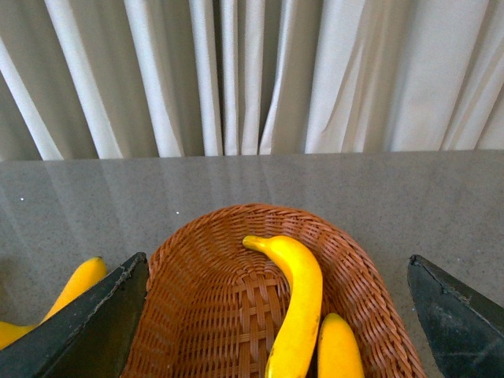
[INFO] the long curved banana at pixel 91,271 distance from lens: 357 millimetres.
[INFO] shift to point the jaws at the long curved banana at pixel 91,271: Left: 193 millimetres and down: 187 millimetres.
